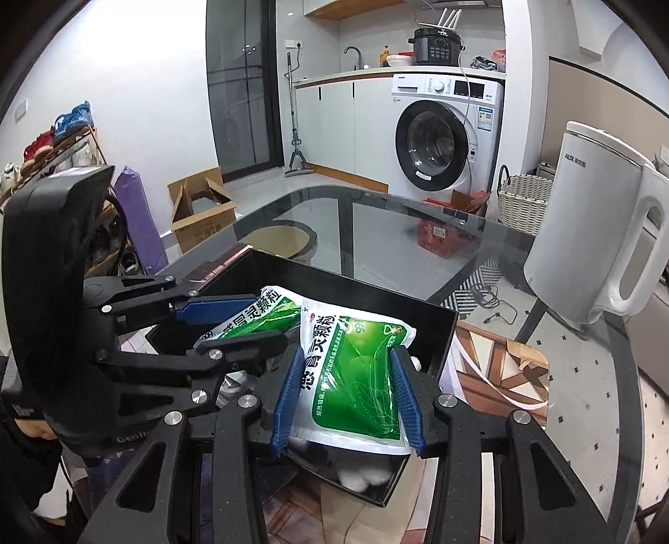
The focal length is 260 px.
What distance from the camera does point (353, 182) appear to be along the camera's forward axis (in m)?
1.87

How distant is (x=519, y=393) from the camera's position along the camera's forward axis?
17.1 centimetres

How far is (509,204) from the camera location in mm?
766

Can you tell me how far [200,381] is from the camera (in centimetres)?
9.9

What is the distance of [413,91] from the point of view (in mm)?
1002

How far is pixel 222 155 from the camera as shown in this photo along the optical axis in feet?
5.90

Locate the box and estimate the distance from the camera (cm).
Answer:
[439,331], 15.4 cm

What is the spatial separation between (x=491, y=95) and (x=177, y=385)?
4.302 feet

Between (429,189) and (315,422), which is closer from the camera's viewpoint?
(315,422)

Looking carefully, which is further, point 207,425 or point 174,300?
point 174,300

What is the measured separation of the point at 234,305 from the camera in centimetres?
16.4

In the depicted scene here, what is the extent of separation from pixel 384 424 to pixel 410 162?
1379 millimetres

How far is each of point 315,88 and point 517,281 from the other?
2132mm

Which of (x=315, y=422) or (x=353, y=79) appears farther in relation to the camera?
(x=353, y=79)

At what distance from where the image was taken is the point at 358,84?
1.31m

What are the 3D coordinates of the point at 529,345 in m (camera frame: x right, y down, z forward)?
(0.188, 0.057, 0.211)

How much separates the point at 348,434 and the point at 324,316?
0.211 feet

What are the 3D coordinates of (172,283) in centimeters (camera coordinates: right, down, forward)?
(-12.4, -0.5, 15.3)
